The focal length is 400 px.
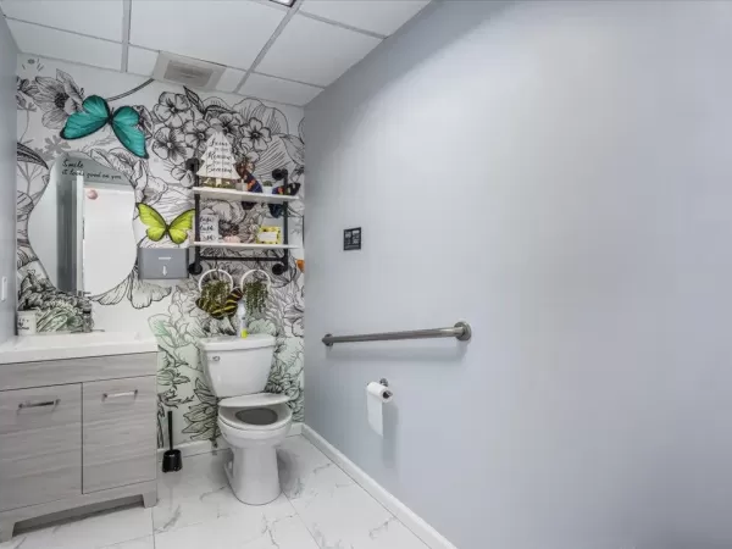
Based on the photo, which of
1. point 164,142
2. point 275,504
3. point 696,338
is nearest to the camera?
point 696,338

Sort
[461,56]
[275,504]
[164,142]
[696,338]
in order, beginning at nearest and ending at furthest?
[696,338]
[461,56]
[275,504]
[164,142]

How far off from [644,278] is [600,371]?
0.29 metres

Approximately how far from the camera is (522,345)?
1.40 m

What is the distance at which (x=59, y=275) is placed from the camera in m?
2.08

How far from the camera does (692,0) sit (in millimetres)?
1013

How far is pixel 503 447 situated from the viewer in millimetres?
1464

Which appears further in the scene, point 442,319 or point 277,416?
point 277,416

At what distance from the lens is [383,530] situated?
183 cm

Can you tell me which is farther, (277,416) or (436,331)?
(277,416)

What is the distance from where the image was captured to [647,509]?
43.3 inches

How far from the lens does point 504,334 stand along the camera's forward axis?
4.80ft

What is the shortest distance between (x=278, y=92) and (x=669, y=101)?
6.95 feet

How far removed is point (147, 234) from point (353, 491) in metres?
1.88

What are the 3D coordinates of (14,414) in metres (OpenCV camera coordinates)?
(-1.51, 0.60, 1.58)

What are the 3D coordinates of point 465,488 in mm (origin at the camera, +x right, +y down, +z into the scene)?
(382, 839, 1598)

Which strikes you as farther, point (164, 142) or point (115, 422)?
point (164, 142)

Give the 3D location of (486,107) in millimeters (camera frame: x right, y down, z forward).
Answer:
(436, -614, 1512)

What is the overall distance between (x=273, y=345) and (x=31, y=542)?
1.37 metres

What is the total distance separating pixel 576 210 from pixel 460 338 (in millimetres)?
629

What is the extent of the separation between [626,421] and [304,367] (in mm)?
2060

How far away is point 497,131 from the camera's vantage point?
1475 mm

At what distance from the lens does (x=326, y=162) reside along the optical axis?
253 cm
